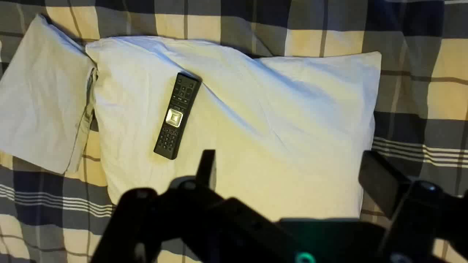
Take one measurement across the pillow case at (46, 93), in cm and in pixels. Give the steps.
True span ≈ 37.8 cm
Opposite edges: (31, 163), (61, 31)
Span in pixels = sqrt((61 - 31)^2 + (163 - 31)^2) = 135 px
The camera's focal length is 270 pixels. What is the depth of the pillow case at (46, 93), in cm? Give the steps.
Depth = focal length * true span / span in pixels = 270 * 37.8 / 135 = 75.6 cm
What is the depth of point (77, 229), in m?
0.78
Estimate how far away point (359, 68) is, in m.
0.52
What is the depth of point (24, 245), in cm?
83.7
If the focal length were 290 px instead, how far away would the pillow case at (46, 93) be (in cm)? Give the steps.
Depth = focal length * true span / span in pixels = 290 * 37.8 / 135 = 81.2 cm
